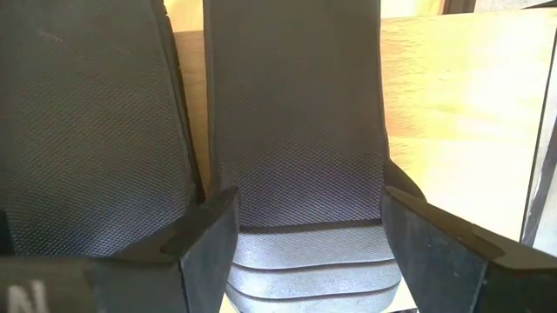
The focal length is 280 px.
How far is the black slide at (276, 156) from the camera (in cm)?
12.5
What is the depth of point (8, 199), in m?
0.109
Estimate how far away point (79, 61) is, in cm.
11.1
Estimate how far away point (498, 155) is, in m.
0.179
